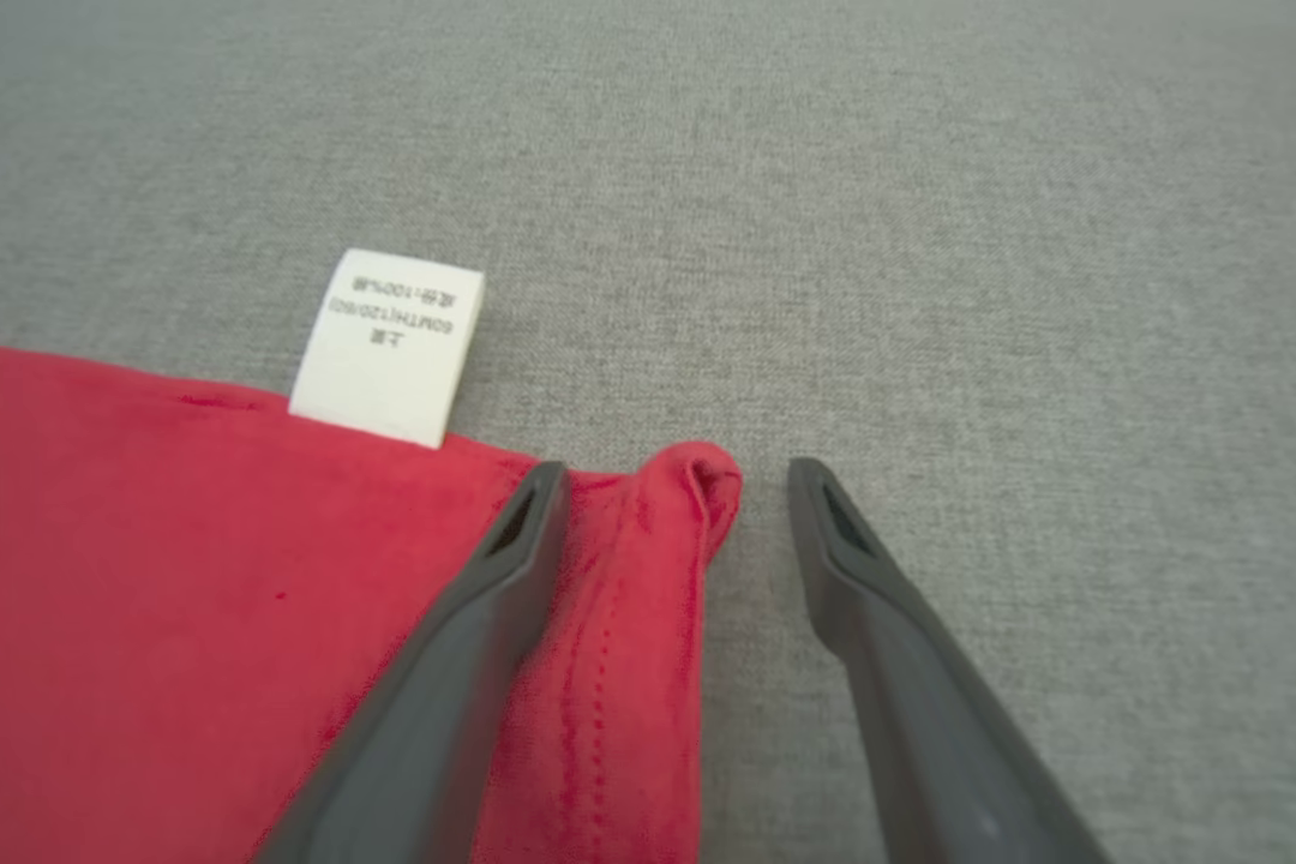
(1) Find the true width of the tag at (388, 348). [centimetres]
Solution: 2.7 cm
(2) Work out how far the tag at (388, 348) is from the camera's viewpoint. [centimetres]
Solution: 10.2 cm
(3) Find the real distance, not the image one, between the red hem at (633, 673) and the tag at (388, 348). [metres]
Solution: 0.067 m
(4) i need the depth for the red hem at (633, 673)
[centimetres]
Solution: 8.0 cm
